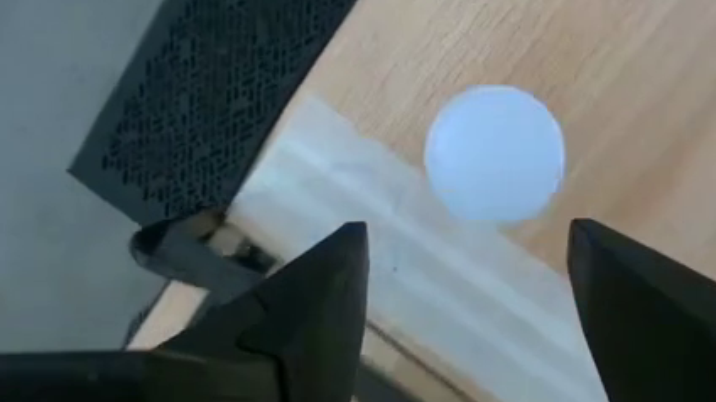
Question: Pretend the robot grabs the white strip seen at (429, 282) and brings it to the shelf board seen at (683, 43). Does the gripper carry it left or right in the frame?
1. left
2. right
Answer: 2

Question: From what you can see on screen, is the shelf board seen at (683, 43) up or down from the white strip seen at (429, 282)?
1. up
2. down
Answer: 1

